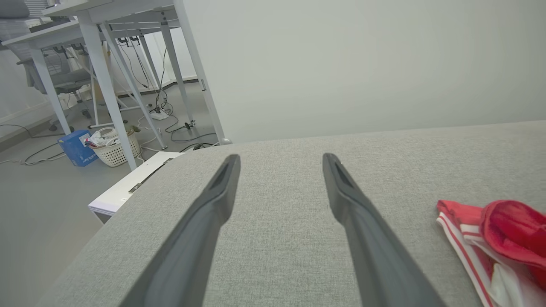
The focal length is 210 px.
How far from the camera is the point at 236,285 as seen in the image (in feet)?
0.658

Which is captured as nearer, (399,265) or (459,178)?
(399,265)

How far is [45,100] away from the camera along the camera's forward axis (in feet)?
7.878

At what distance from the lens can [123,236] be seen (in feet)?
0.944

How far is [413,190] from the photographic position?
25.5 cm

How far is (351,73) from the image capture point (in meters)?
0.555

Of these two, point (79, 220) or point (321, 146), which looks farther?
point (79, 220)

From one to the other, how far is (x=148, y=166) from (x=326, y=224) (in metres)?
0.833

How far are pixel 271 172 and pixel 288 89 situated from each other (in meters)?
0.351

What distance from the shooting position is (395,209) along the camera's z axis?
23.7 cm

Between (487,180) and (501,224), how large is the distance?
0.400 feet

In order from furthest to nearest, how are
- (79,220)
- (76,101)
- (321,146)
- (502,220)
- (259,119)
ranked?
(76,101)
(79,220)
(259,119)
(321,146)
(502,220)

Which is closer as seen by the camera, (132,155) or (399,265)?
(399,265)

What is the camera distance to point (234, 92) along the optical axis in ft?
2.143

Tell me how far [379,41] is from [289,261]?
536mm

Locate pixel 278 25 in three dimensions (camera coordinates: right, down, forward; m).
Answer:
(0.016, -0.309, 0.528)

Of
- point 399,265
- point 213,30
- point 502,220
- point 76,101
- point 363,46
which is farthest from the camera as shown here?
point 76,101

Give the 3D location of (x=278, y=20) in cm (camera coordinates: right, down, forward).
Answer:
(1.7, -32.0, 52.2)

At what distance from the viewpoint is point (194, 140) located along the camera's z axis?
139.8 cm

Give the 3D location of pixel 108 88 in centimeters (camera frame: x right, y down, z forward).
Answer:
(-71.5, -25.1, 88.6)

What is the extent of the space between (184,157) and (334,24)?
0.480 meters

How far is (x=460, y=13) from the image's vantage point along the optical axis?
0.440 m

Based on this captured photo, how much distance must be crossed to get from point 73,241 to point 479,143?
1.338m
